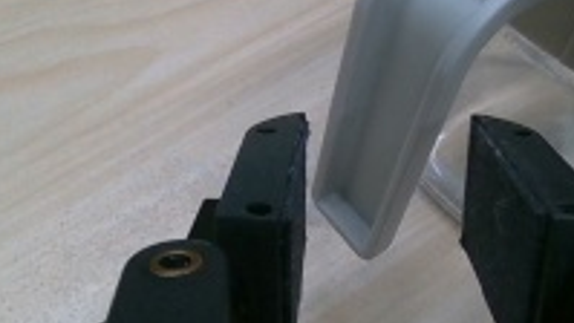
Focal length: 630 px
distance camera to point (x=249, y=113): 8 inches
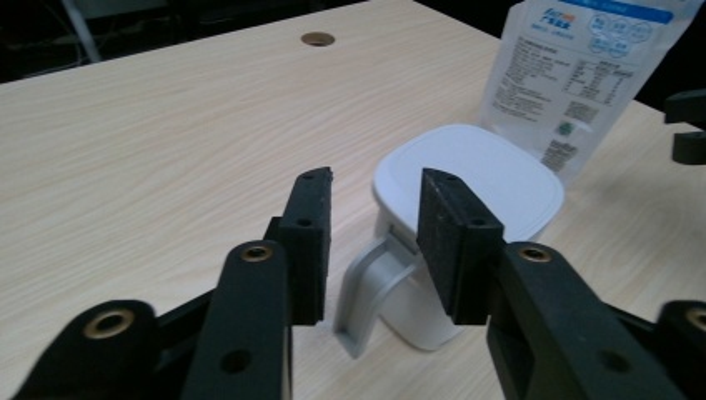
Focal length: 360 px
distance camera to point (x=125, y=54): 60 inches
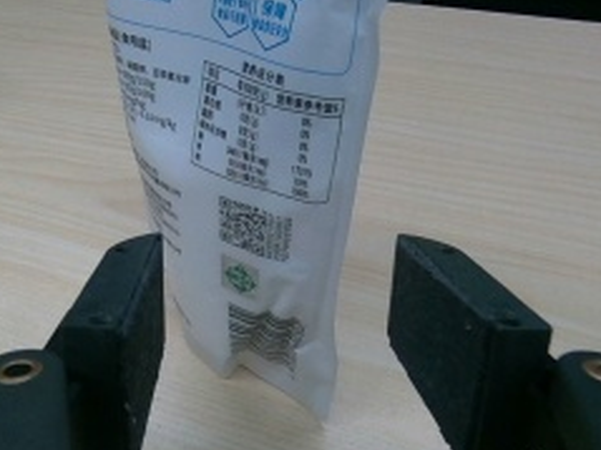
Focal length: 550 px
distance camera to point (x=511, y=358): 3 inches
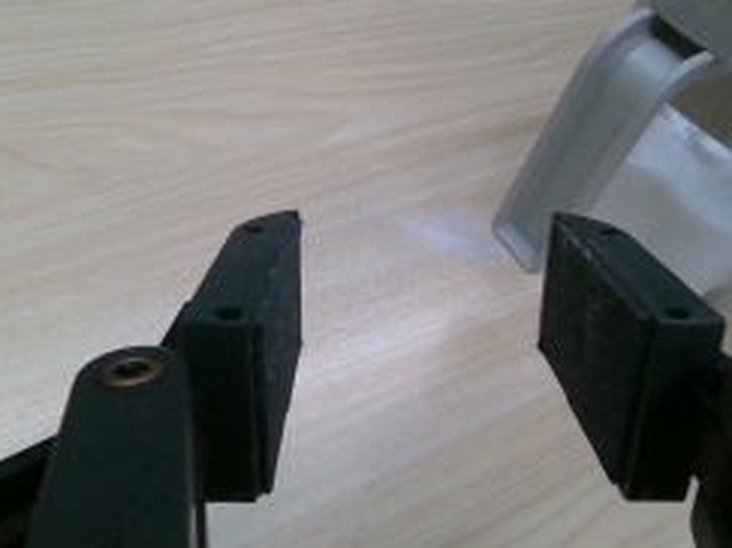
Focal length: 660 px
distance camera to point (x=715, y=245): 7 inches
